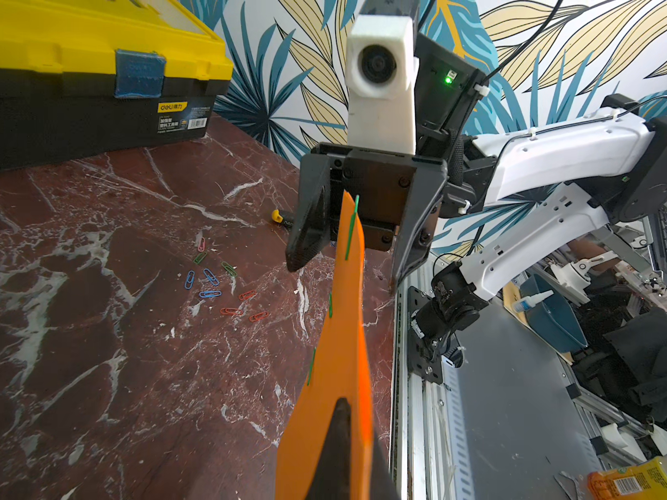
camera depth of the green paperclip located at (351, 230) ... 5.5 in
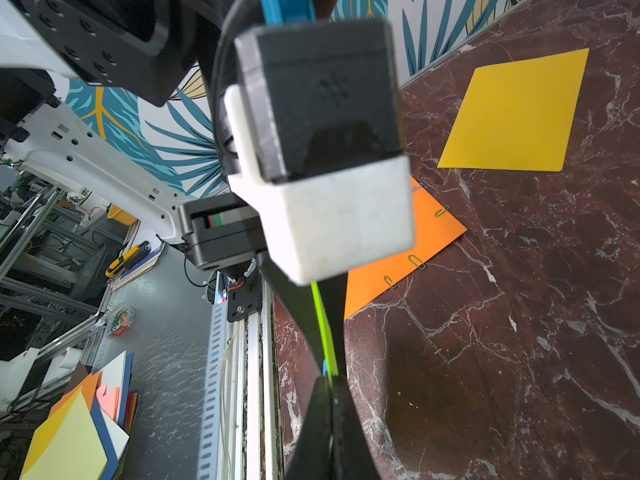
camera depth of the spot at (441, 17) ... 21.9 in
